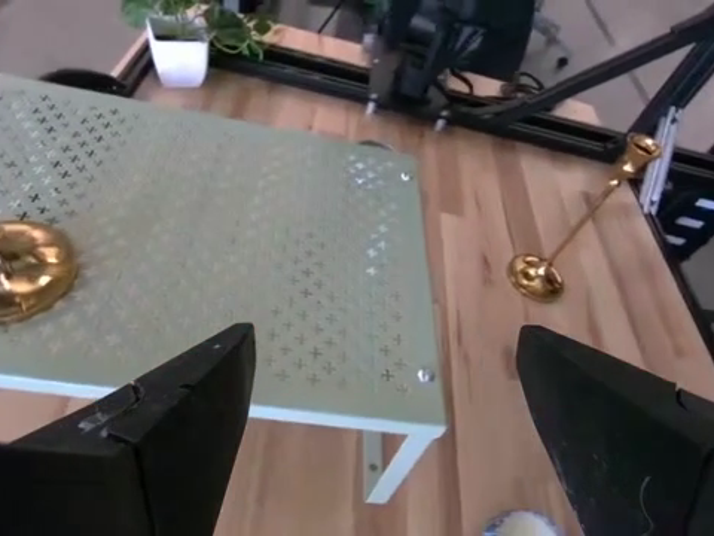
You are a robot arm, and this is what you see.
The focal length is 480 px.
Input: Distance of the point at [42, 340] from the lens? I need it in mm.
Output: 230 millimetres.
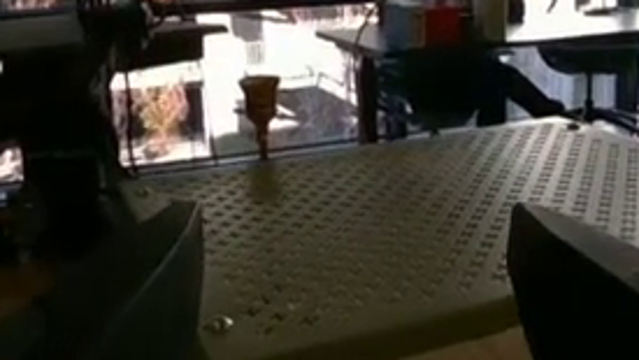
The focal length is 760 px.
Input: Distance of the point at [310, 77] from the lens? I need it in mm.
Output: 3355 millimetres.
